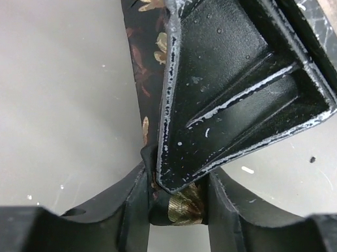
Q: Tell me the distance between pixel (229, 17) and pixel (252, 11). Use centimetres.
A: 0.8
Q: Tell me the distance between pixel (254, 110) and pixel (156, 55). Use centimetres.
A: 9.3
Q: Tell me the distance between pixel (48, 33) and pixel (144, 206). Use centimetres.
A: 15.3
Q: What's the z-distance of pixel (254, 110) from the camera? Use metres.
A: 0.101
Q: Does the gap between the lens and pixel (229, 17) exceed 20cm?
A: no
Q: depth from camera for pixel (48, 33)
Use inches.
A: 7.4
